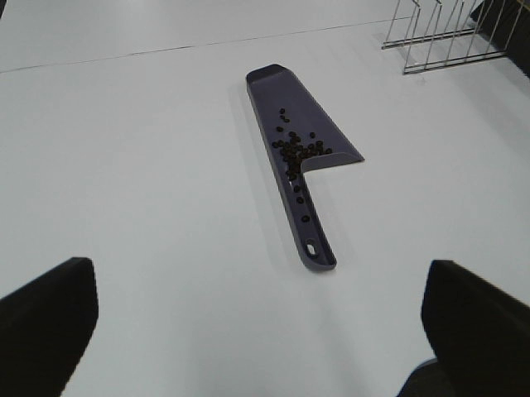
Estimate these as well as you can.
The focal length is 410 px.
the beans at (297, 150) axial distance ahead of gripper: 14.8in.
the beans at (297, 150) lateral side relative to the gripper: Right.
